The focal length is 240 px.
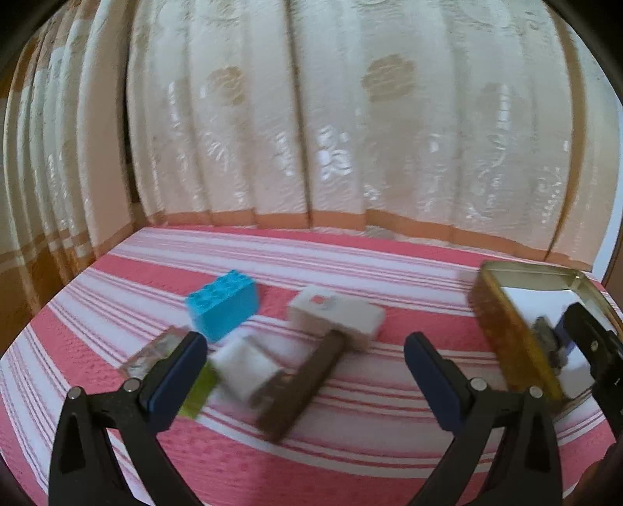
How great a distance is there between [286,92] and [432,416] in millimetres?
401

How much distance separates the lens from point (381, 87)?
27.2 cm

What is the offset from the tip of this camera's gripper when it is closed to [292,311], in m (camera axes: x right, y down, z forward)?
(-0.011, 0.005, 0.076)

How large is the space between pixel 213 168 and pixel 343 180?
0.226 meters

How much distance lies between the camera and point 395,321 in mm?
223

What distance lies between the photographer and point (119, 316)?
0.718 ft

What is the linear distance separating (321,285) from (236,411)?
0.561 ft

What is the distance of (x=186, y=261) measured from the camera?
12.78 inches

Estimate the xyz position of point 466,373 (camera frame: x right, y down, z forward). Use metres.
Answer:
(0.142, 0.095, 0.159)

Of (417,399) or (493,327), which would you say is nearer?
(417,399)

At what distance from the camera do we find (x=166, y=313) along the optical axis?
230 millimetres

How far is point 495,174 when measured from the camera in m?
0.275

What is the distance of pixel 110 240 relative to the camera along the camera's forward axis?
374mm

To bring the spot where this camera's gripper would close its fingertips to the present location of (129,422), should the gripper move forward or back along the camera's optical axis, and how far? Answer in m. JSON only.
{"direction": "back", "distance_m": 0.087}

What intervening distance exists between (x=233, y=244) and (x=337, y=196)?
0.181 m

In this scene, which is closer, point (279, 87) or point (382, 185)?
point (279, 87)

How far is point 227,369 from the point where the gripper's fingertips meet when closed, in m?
0.071

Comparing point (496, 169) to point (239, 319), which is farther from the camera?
point (496, 169)

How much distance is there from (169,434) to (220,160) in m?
0.393

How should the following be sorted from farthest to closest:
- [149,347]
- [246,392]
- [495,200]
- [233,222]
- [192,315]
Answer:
1. [233,222]
2. [495,200]
3. [192,315]
4. [149,347]
5. [246,392]

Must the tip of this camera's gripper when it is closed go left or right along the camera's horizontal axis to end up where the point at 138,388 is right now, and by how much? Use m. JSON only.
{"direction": "left", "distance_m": 0.057}

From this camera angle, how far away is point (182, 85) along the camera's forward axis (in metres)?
0.282

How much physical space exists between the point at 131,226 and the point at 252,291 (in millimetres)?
426

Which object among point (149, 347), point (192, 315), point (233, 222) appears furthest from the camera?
point (233, 222)

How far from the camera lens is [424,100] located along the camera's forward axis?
24.2 centimetres

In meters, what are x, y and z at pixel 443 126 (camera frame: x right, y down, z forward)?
(0.198, -0.199, 0.254)

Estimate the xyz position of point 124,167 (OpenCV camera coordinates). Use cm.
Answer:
(-40.1, -22.1, 38.3)
